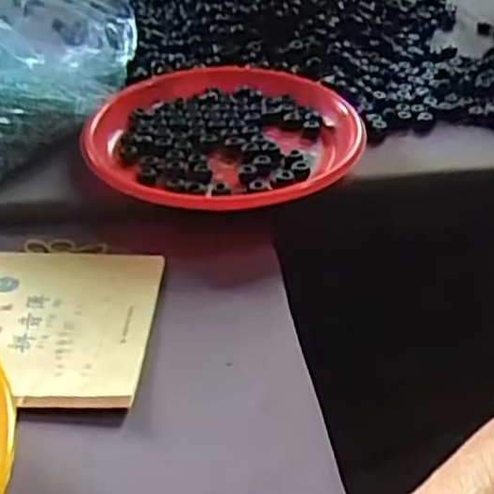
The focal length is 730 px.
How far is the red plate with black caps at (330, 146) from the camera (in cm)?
60.9
